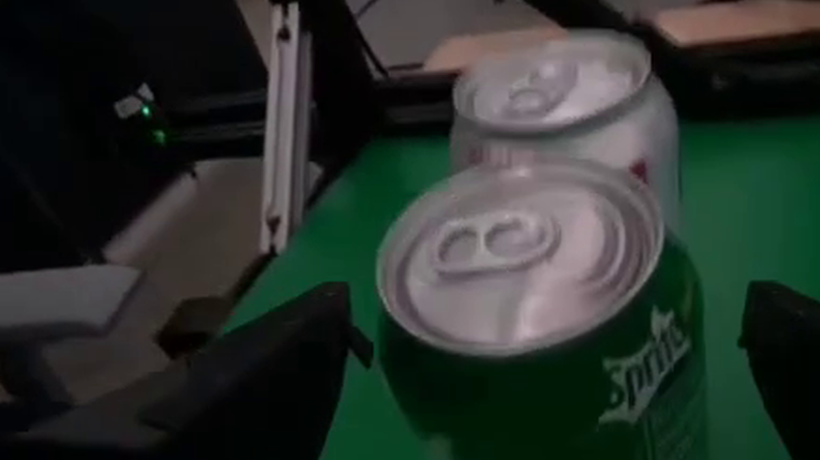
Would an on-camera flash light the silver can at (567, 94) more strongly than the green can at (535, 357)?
No

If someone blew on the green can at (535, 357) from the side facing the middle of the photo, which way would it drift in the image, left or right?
Right

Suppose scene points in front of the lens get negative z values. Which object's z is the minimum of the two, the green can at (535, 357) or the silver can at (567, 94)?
The silver can

